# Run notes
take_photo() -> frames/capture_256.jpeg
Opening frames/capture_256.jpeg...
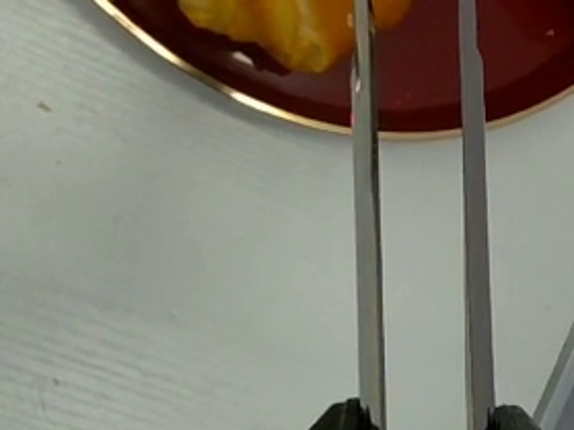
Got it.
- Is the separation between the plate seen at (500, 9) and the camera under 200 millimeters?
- no
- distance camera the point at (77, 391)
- 302 millimeters
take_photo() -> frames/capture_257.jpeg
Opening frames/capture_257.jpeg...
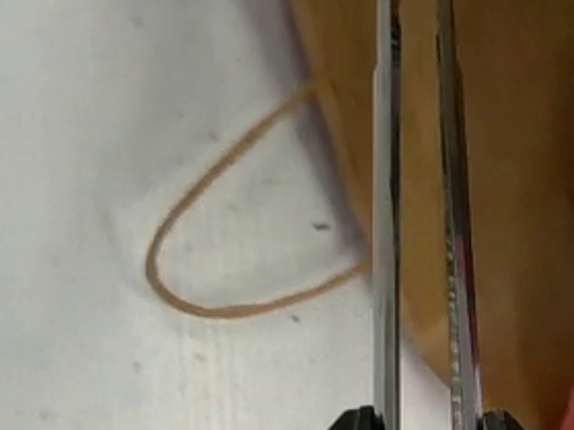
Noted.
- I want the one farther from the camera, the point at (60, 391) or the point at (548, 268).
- the point at (548, 268)
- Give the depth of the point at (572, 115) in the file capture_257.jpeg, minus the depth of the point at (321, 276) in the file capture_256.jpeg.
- 53 millimeters
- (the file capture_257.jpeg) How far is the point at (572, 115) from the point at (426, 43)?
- 84 millimeters
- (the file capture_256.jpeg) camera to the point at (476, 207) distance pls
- 331 millimeters
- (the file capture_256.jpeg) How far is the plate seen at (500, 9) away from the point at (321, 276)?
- 129 millimeters
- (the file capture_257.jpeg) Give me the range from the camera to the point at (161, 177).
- 327 millimeters
